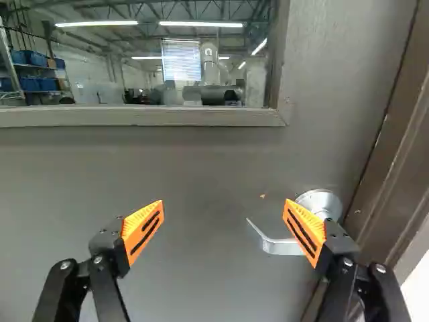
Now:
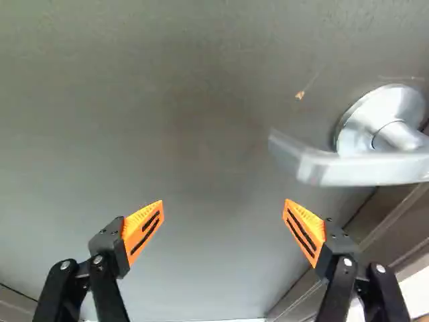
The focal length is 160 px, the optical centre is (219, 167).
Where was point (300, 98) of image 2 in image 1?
[263, 197]
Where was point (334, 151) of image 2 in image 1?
hidden
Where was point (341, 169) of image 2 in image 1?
[283, 247]
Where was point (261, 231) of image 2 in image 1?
[249, 287]
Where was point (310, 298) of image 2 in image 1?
out of view
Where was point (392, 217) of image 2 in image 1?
hidden
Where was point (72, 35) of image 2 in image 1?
[134, 171]
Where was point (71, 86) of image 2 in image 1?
[127, 193]
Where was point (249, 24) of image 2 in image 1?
[229, 167]
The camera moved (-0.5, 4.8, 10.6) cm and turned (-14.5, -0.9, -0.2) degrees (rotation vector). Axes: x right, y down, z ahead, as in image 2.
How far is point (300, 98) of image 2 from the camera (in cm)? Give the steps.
Same point in image 1: (263, 197)
Lens distortion: small
With the camera's turn undone = (263, 197) rotated by (14.5, 0.9, 0.2) degrees = (265, 156)
Disparity in y = 156 − 98 = 58 px
Pixels from centre = 156 − 167 = -11 px
Depth = (focal length × move down − pixels from centre × move ahead) / disparity = (160 × 4.8 − (-11) × 10.6) / 58 = (768 − (-116.6)) / 58 = 884.6 / 58 = 15.3 cm
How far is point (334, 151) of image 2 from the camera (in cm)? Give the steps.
Same point in image 1: hidden, so can't triangulate
Depth ≈ 18.1 cm
